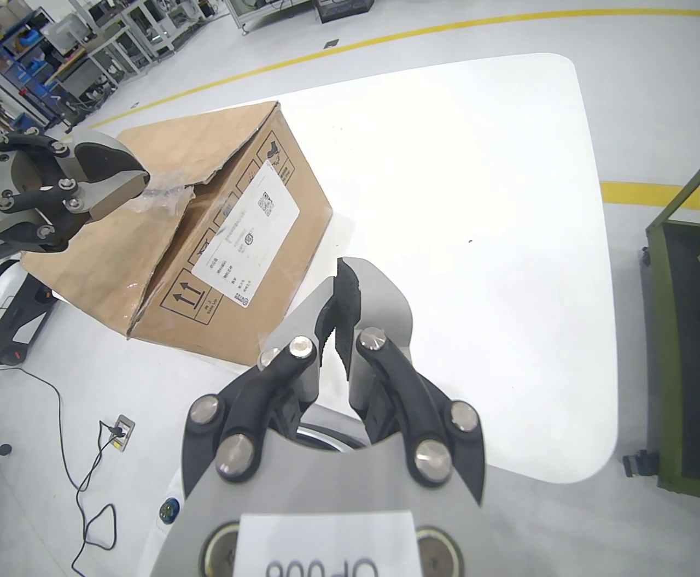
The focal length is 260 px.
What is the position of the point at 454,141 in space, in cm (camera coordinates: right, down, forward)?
(16.6, -19.4, 36.5)

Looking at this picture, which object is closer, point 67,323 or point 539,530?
point 539,530

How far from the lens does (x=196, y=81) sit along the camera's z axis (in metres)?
2.77

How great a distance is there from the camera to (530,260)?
0.26m

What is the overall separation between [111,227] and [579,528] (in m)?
1.06

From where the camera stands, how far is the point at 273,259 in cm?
28.9

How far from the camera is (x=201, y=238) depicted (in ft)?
0.69

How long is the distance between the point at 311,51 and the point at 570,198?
2677mm

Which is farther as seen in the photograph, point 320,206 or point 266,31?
point 266,31

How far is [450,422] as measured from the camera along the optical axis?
67 millimetres

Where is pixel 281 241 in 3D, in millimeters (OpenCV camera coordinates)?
(-64, -40, 294)

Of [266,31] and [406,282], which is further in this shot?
[266,31]

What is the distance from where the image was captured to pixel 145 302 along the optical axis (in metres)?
0.19

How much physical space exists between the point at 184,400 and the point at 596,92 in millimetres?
2261

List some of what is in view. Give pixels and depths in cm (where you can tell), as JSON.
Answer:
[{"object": "white label", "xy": [246, 230], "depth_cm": 24.7}, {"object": "brown cardboard box", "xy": [180, 147], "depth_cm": 27.1}, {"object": "clear tape", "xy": [169, 193]}, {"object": "dark green cart", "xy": [672, 328]}]

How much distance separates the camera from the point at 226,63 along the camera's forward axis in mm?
2713

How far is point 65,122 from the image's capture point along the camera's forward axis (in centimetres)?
388.2

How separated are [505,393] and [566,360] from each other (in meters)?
0.06
